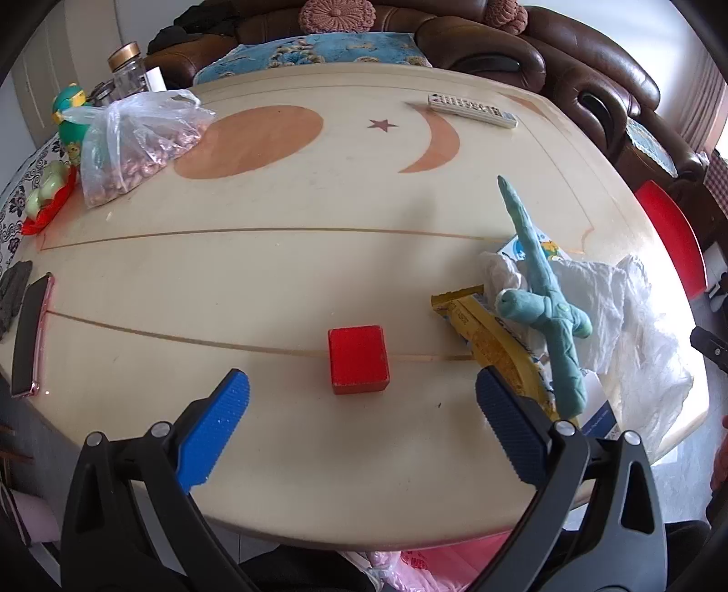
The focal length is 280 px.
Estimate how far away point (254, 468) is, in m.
0.130
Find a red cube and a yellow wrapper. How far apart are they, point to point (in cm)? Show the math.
Red cube: at (357, 359), depth: about 13.5 cm
Yellow wrapper: at (491, 336), depth: about 13.3 cm
Difference in the image plane: about 7.0 cm
Depth difference = 13.5 - 13.3 = 0.2 cm
Distance = sqrt(difference in the image plane^2 + depth difference^2) = sqrt(7.0^2 + 0.2^2) = 7.0 cm
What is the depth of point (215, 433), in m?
0.077
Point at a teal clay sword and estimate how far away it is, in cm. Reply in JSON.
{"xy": [546, 291], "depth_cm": 12.0}
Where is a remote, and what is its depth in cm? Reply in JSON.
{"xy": [473, 109], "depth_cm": 32.2}
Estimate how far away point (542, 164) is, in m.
0.289
